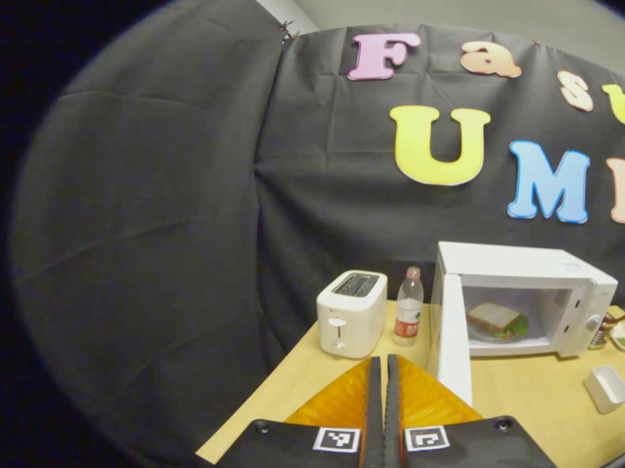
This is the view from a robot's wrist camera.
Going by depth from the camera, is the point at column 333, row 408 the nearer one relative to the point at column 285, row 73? yep
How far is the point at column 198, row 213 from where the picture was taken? approximately 71.2 cm
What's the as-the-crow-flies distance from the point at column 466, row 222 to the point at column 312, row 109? approximately 73.5 cm
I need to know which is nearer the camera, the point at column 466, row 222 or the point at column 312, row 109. the point at column 466, row 222
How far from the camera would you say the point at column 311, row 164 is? approximately 85.6 cm
